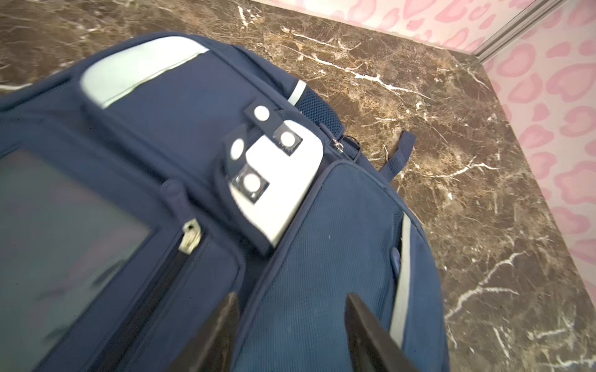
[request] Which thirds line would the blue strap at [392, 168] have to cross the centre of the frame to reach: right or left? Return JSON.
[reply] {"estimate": "left"}
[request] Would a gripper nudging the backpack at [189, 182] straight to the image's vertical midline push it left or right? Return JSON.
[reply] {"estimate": "right"}
